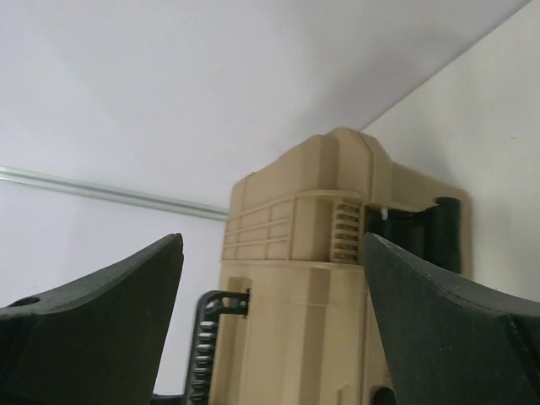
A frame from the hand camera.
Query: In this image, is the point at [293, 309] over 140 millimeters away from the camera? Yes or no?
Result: Yes.
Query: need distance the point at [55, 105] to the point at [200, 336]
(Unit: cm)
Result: approx 45.1 centimeters
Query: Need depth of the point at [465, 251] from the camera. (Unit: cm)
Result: Roughly 34.2 centimeters from the viewpoint.
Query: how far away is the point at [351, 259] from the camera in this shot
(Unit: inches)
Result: The point at [351, 259] sits about 9.4 inches away.
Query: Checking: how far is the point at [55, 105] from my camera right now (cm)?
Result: Somewhere near 52.7 centimeters.
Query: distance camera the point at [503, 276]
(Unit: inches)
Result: Somewhere near 12.3 inches.
